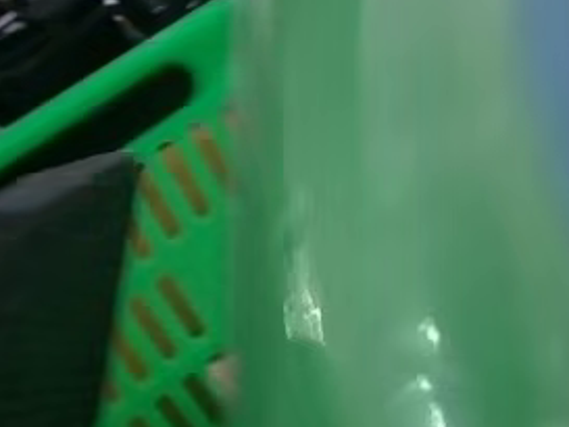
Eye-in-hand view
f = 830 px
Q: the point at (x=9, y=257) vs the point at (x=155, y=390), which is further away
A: The point at (x=155, y=390).
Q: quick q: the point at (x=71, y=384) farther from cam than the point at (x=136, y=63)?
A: No.
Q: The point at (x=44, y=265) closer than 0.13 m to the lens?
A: Yes.
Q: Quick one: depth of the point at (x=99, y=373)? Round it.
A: Approx. 0.09 m.
